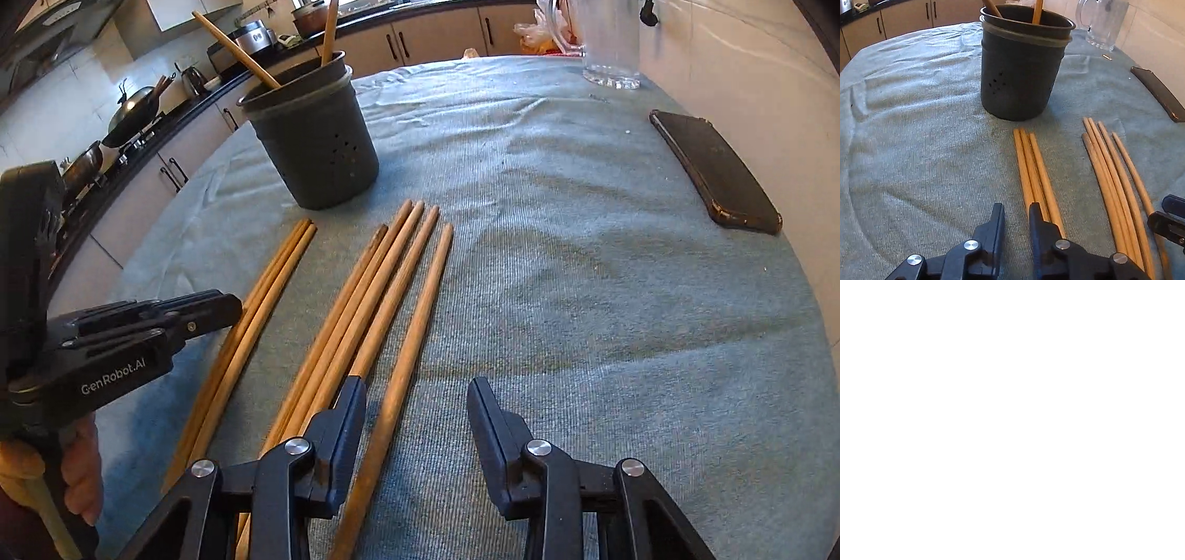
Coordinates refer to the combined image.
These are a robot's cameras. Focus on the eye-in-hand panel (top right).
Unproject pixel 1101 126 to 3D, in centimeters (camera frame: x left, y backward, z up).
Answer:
(-10.1, -19.6, 1.7)

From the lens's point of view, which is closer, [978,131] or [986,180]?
[986,180]

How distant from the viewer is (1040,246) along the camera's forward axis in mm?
76

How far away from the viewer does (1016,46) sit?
0.127 metres

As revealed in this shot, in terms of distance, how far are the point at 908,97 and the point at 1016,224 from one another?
0.191 metres

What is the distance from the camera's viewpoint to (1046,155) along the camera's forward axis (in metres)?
0.166

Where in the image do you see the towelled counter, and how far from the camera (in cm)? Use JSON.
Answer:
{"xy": [912, 140], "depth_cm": 16.2}

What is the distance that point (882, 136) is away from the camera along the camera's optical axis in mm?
162

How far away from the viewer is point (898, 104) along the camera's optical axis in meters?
0.194

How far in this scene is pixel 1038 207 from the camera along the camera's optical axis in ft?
0.387

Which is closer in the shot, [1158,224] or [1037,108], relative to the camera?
[1158,224]

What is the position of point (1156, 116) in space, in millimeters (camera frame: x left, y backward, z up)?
(-235, -240, 46)

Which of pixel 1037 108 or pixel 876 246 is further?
pixel 1037 108

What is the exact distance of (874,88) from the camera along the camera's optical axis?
21.5 cm

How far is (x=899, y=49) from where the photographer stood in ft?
0.988

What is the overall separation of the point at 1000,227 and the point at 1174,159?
246 millimetres

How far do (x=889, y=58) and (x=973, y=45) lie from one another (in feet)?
0.544

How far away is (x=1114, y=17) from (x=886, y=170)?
1.705 feet
